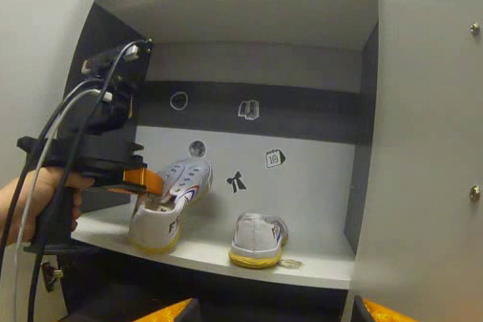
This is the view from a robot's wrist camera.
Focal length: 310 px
The shoe at (x=262, y=233) — how wide is it in reality?
1) 0.043 m 2) 0.062 m
Answer: 2)
How far does the shoe at (x=262, y=233) lie from the point of view of this shot?
1) 1.251 m 2) 0.681 m 3) 0.370 m
Answer: 3)
